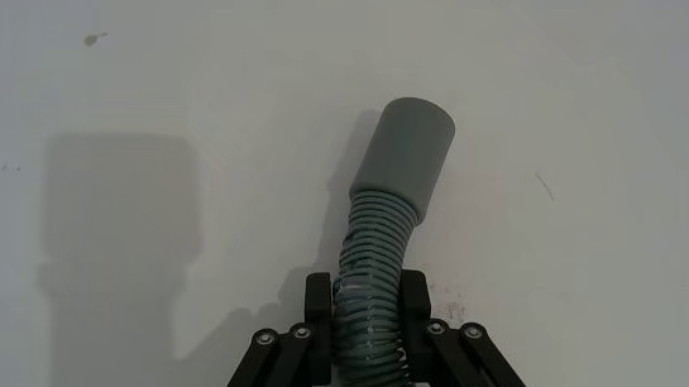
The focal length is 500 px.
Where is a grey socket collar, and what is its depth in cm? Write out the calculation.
Pixel: (402, 156)
Edges: (371, 142), (441, 171)
Apparent span = √((441 − 371)² + (171 − 142)²) = 76 px
Real span ≈ 2.6 cm
Depth = focal length × real span / apparent span = 500 × 2.6 / 76 = 17.1 cm
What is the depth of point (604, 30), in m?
0.213
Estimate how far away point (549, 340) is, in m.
0.162
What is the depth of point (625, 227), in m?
0.181
